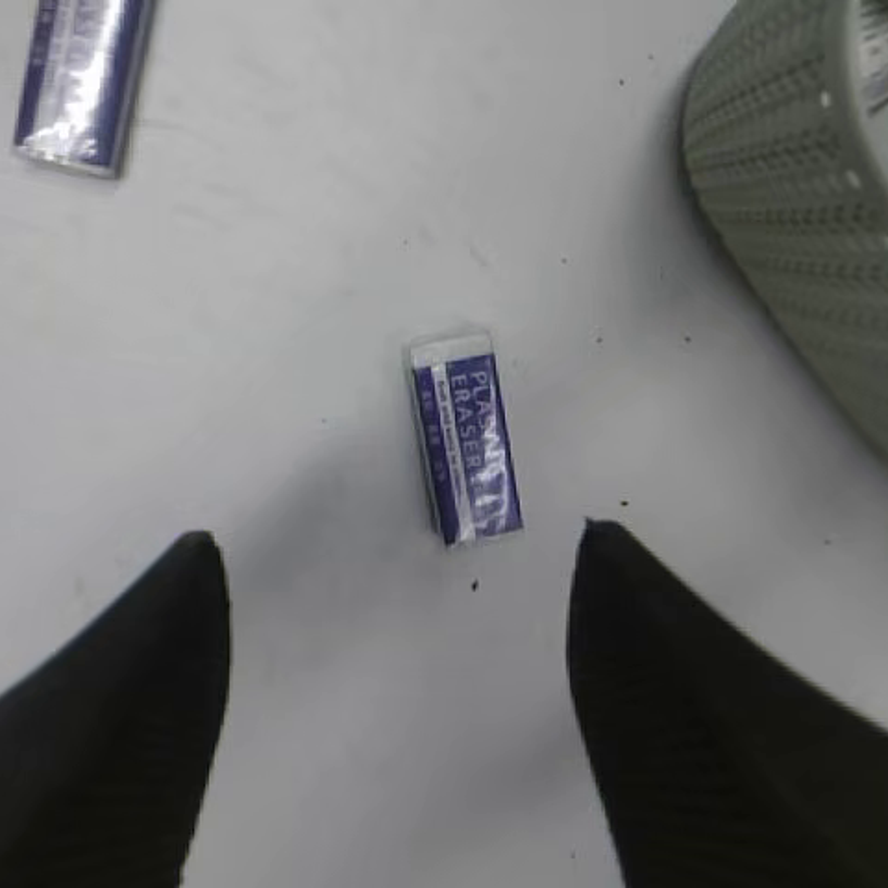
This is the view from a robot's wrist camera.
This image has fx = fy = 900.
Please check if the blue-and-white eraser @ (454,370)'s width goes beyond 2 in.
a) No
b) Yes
a)
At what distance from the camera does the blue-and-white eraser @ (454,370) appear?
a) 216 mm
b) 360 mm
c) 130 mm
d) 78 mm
a)
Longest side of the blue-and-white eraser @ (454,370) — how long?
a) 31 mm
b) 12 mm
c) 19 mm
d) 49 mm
d)
